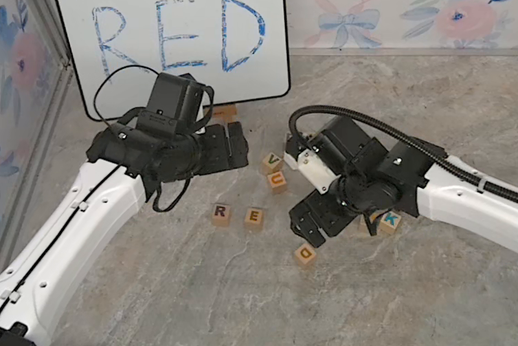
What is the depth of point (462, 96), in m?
1.160
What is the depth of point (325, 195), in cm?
73.2
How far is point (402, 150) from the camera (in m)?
0.597
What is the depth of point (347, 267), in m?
0.907
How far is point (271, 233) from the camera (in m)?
0.948
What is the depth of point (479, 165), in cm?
104.3
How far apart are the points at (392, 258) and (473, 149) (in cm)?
30.9
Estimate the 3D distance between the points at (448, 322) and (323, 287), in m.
0.212
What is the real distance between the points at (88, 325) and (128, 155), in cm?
46.1
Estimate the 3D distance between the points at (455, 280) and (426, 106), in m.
0.389
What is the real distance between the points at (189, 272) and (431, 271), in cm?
42.4
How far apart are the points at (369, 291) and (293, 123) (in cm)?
37.9
